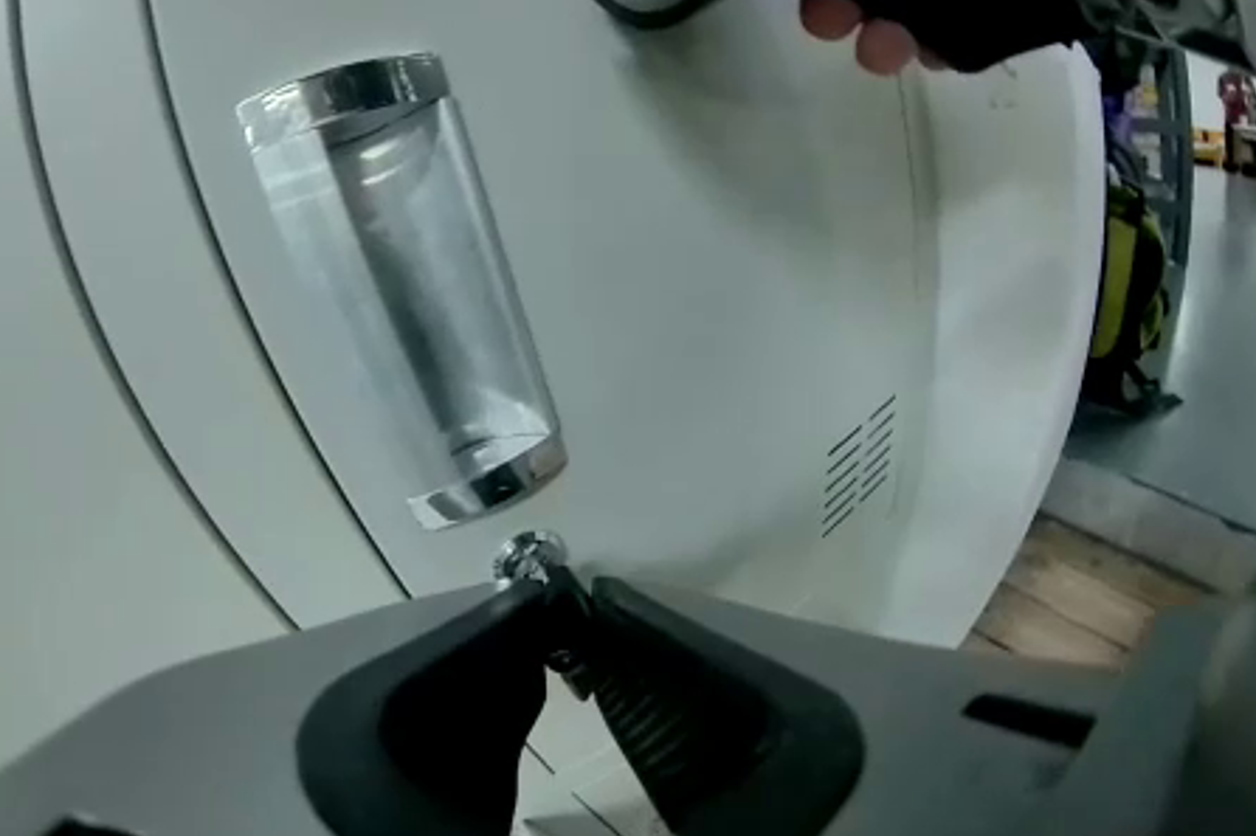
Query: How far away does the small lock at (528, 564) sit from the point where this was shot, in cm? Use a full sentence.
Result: From the lens, the small lock at (528, 564) is about 12.8 cm away.
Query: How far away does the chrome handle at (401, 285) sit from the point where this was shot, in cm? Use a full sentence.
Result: From the lens, the chrome handle at (401, 285) is about 9.5 cm away.
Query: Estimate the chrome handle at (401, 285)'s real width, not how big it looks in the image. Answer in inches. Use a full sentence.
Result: The physical width of the chrome handle at (401, 285) comes out to 1.6 in.
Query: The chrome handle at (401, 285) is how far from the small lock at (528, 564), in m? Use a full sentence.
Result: Going straight from the small lock at (528, 564) to the chrome handle at (401, 285) covers 0.092 m.
